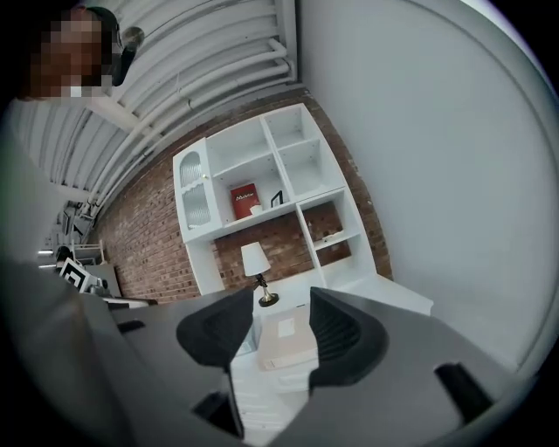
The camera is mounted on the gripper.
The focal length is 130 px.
<question>Tell me if the surface at (321,160) is farther away than the surface at (225,167). (yes/no)</question>
<answer>No</answer>
<question>Which one is closer to the lens, the surface at (217,202) or the surface at (220,106), in this image?</question>
<answer>The surface at (217,202)</answer>
<question>Between the surface at (251,136) and the surface at (258,101), which is further from where the shot was taken?</question>
<answer>The surface at (258,101)</answer>
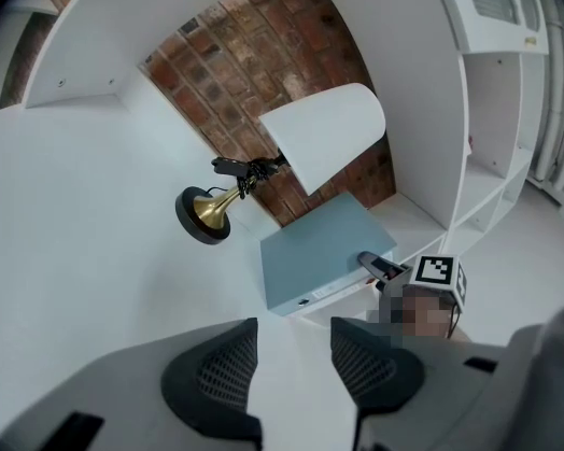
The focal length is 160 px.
<question>Tell me if the surface at (143,261) is farther away than the surface at (281,241). (yes/no)</question>
<answer>No</answer>
<question>Which one is closer to the lens, the surface at (301,111) or the surface at (265,263), in this image?</question>
<answer>The surface at (301,111)</answer>
<question>Between the surface at (350,296) and the surface at (173,262), which is further from where the shot was taken?</question>
<answer>The surface at (350,296)</answer>
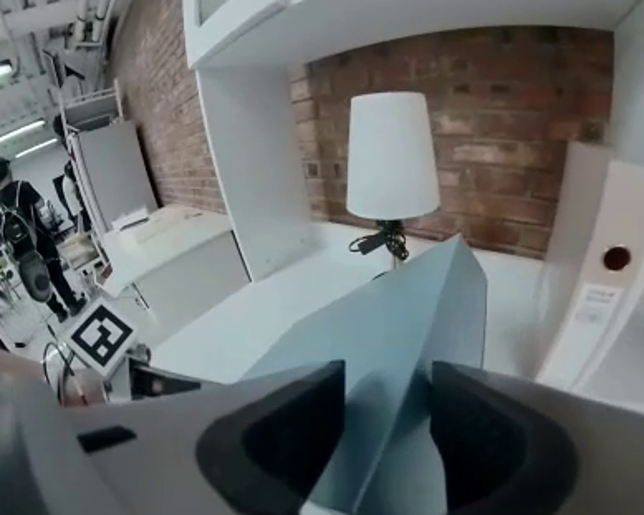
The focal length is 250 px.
<question>Tell me if the surface at (509,356) is farther away than the surface at (278,399). (yes/no)</question>
<answer>Yes</answer>
<question>Which one is closer to the lens, the surface at (259,249) or the surface at (562,318), in this image?</question>
<answer>The surface at (562,318)</answer>
<question>Between the surface at (341,174) and the surface at (421,96), which is further from where the shot was taken?</question>
<answer>The surface at (341,174)</answer>
